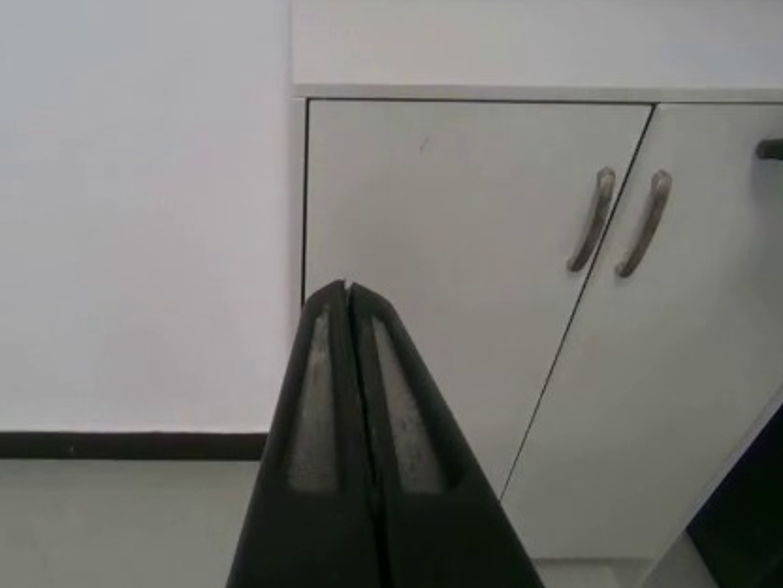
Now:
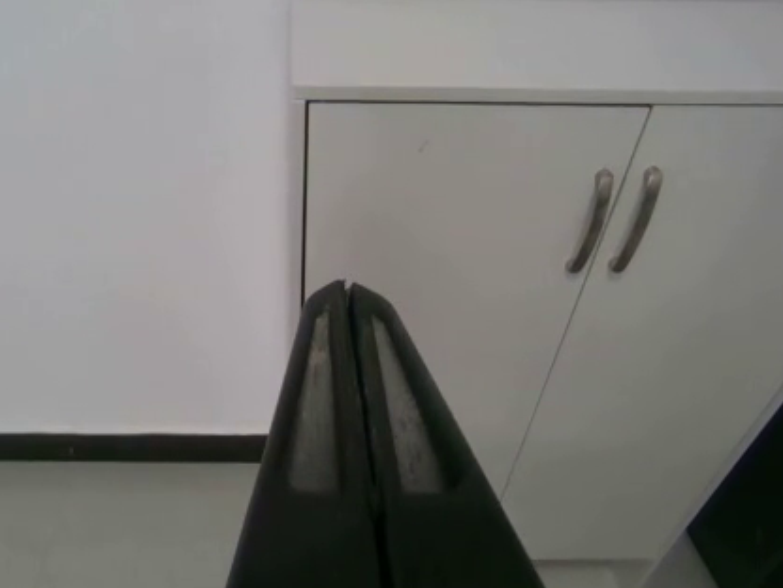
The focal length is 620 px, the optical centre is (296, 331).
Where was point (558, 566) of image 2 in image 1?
[558, 564]
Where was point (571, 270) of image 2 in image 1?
[572, 269]
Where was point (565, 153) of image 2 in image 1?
[568, 153]
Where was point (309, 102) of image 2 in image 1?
[310, 100]
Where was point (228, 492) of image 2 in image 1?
[228, 491]
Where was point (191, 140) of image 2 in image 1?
[191, 138]
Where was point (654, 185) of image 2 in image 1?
[662, 189]
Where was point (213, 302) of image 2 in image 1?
[213, 300]
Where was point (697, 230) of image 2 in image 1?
[700, 230]
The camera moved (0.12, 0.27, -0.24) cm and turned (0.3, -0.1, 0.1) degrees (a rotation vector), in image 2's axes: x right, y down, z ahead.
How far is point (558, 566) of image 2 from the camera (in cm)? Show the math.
Same point in image 1: (558, 564)
Lens distortion: small
With the camera's turn undone = (558, 564) rotated by (-0.3, 0.1, -0.1) degrees = (560, 567)
Parallax in x = 560 − 558 = 2 px, too small to triangulate
Estimated depth ≈ 89.9 cm
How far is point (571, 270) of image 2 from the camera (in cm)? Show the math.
Same point in image 1: (572, 269)
Lens distortion: small
With the camera's turn undone = (572, 269) rotated by (-0.3, 0.1, -0.1) degrees = (573, 272)
Parallax in x = 573 − 571 = 2 px, too small to triangulate
Estimated depth ≈ 48.8 cm
